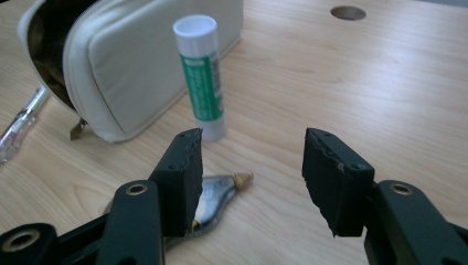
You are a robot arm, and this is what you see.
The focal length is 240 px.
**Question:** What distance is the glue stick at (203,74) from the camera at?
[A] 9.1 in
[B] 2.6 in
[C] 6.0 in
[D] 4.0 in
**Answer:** C

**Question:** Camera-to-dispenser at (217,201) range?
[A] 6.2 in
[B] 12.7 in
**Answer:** A

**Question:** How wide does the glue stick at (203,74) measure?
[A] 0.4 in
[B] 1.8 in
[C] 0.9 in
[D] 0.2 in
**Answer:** C

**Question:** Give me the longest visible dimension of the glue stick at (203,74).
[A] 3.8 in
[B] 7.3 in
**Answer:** A

